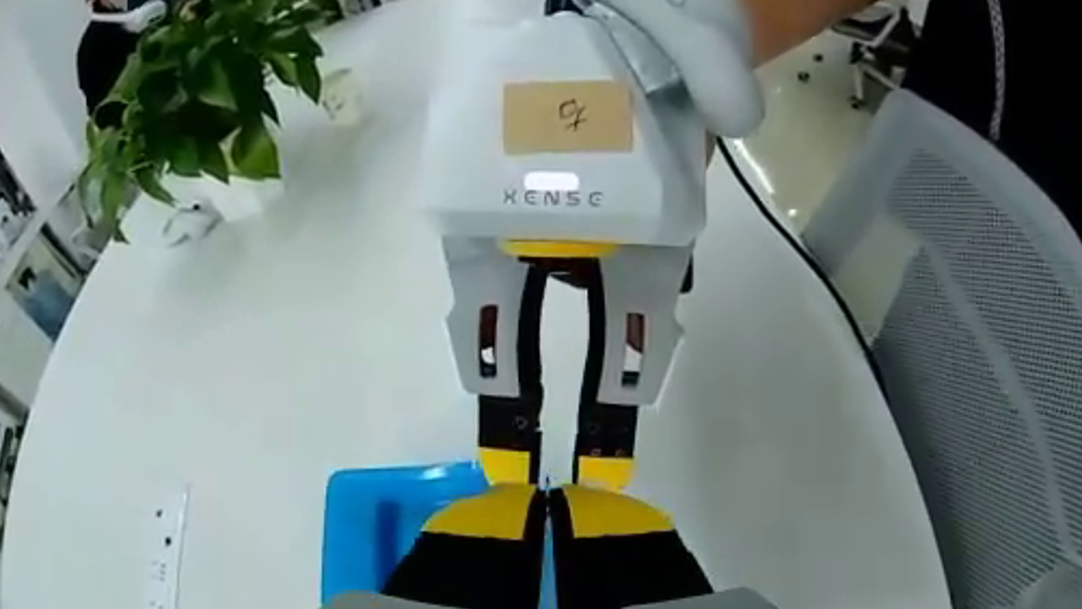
Question: x, y, z in mm of the leafy plant relative to the camera (x right, y up, z backward)?
Answer: (-398, 189, -366)

Question: In the camera's frame, with x right, y up, z backward, what is the (x, y, z) position of the tan sticker in mm?
Answer: (1, 32, -84)

